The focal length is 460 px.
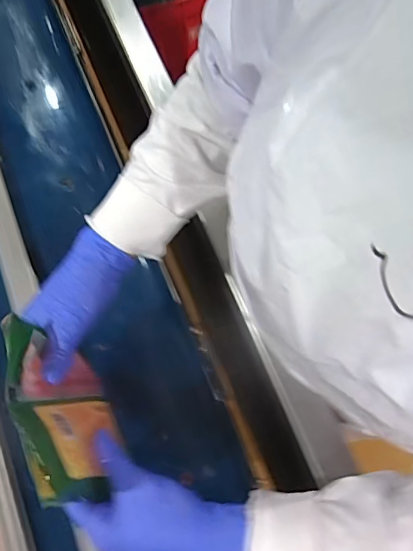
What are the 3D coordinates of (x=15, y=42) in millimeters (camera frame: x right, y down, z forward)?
(-272, -332, 654)

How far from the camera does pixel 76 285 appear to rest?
1.265 ft

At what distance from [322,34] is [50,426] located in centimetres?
29.6

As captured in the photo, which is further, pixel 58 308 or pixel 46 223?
pixel 46 223

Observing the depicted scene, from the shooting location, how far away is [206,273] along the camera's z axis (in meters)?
0.897

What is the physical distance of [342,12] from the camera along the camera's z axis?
183mm

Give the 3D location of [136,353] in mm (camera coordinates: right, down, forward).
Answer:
(-82, 91, 535)

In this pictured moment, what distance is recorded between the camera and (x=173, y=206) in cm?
39.3

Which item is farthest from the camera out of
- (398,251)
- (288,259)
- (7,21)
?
(7,21)

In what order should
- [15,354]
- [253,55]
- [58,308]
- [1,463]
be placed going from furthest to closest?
1. [1,463]
2. [58,308]
3. [15,354]
4. [253,55]

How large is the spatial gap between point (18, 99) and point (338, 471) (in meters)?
0.623

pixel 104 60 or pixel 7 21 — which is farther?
pixel 104 60

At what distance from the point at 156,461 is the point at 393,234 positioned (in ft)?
1.247

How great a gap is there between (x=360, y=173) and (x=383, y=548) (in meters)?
0.262

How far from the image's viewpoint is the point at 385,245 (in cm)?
18.5

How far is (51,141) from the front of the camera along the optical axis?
0.597 meters

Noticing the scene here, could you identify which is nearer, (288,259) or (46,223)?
(288,259)

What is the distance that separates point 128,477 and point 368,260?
0.261 metres

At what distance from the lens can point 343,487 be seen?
35.5 centimetres

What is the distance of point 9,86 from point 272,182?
1.760 ft

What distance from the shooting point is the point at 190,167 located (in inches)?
15.14

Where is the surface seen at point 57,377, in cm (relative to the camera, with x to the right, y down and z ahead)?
(-11.6, 8.0, 35.6)

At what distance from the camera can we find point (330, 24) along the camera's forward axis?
0.624ft
